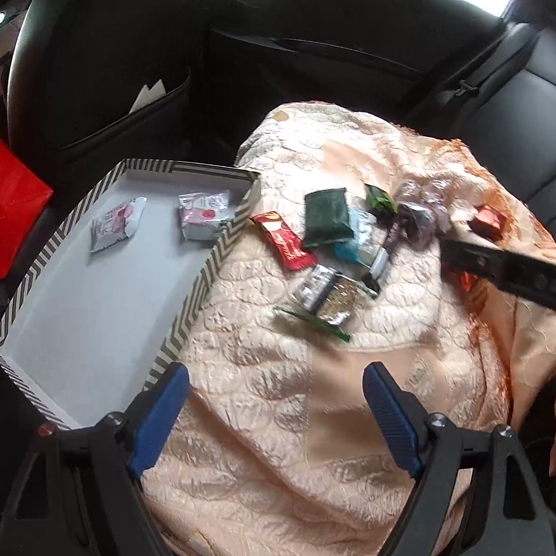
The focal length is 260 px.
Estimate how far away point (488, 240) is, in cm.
22.5
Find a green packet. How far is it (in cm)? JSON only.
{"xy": [326, 217], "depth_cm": 25.5}
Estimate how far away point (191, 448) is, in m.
0.17
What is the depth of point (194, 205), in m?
0.27
